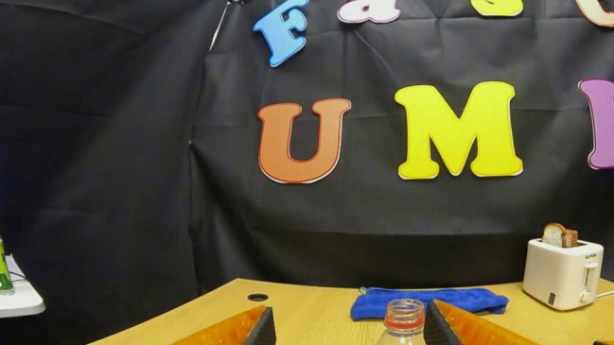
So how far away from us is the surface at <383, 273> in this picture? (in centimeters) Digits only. 71.3
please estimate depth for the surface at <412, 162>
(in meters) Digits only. 0.728
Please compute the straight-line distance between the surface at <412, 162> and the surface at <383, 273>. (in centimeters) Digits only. 33.4
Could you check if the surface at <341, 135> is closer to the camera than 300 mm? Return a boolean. False
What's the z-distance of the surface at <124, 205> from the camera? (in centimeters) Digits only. 77.0
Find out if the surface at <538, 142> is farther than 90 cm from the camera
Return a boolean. False
